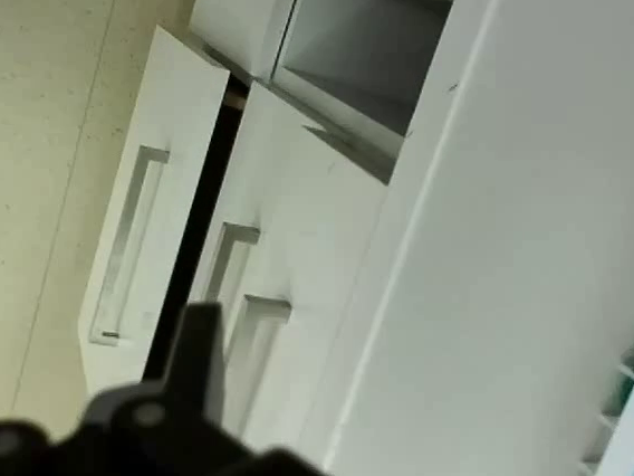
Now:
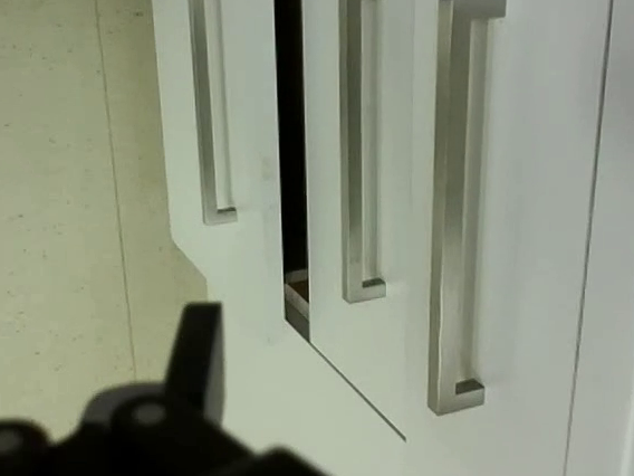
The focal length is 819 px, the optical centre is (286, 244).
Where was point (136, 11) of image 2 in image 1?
[119, 128]
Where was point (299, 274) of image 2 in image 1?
hidden
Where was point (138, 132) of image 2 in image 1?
[86, 224]
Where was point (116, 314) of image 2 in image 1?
[11, 370]
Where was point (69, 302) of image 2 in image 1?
out of view
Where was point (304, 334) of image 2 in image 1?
hidden
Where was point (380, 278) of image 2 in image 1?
hidden
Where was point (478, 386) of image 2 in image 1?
out of view
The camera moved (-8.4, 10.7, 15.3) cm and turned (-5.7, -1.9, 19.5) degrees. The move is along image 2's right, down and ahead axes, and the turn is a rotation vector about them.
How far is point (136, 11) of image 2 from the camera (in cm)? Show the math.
Same point in image 1: (119, 128)
Lens distortion: small
Without the rotation = (119, 128) rotated by (5.7, 1.9, -19.5) degrees = (101, 105)
Parallax in y = 105 - 11 = 94 px
Pixels from centre = 105 - 244 = -139 px
Depth = (focal length * move down - pixels from centre * move ahead) / parallax = (819 * 10.7 - (-139) * 15.3) / 94 = (8763.3 - (-2126.7)) / 94 = 10890 / 94 = 115.9 cm
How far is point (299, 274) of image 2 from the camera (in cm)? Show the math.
Same point in image 1: hidden, so can't triangulate
Depth ≈ 82.5 cm
